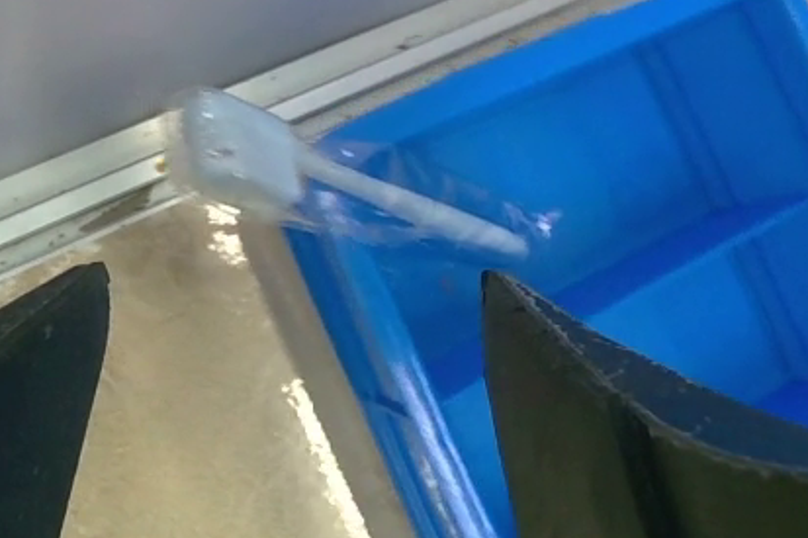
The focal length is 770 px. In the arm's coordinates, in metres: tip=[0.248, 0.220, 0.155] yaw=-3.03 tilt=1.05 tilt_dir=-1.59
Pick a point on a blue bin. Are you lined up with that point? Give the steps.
Blue bin: pixel (736, 237)
Going straight down, the gripper lands at: (221, 302)
Offset right in the picture: about 0.179 m
Offset up in the picture: about 0.023 m
Picture right, in the arm's axes = (cos(yaw), sin(yaw)) = (cos(-3.03), sin(-3.03)) = (-0.994, -0.111)
Picture up, in the arm's axes = (-sin(yaw), cos(yaw)) = (0.111, -0.994)
Move = offset right * picture right + offset up * picture up = 0.179 * (-0.994, -0.111) + 0.023 * (0.111, -0.994) = (-0.175, -0.043) m
Target = tip + move = (0.248, 0.220) + (-0.175, -0.043) = (0.073, 0.177) m
Length of the move = sqrt((-0.175)^2 + (-0.043)^2) = 0.180 m
Lined up (within 0.02 m)? 0.180 >= 0.02, so no
